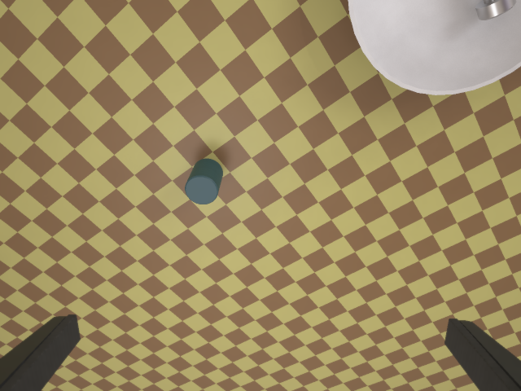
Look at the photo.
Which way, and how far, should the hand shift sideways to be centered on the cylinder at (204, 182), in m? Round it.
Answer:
My estimate is 0.05 m to the left.
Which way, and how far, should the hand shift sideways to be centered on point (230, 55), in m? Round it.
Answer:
My estimate is 0.03 m to the left.
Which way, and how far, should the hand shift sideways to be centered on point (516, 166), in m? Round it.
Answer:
My estimate is 0.24 m to the right.
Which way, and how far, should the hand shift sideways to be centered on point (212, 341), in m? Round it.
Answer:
My estimate is 0.07 m to the left.
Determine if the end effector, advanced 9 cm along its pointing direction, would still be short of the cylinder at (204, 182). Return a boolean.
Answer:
true
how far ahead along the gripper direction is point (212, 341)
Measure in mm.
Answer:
305 mm in the pointing direction.
